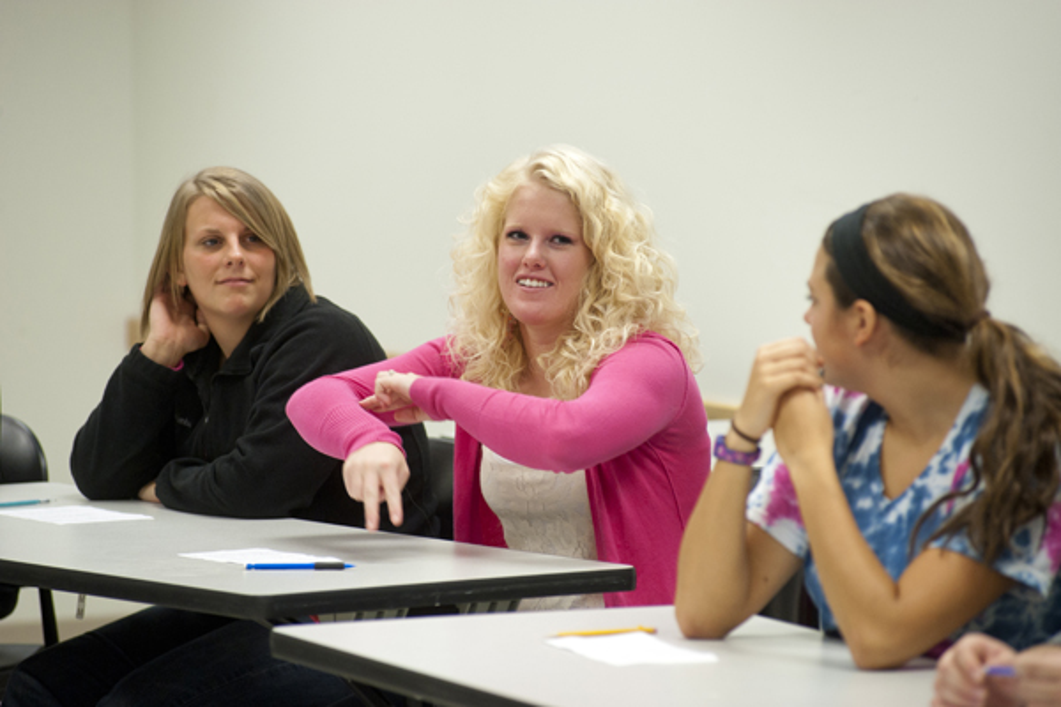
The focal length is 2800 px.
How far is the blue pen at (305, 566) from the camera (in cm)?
393.3
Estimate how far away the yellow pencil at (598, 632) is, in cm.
356.0
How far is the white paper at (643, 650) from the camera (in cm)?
350.1
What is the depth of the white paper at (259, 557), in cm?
401.2
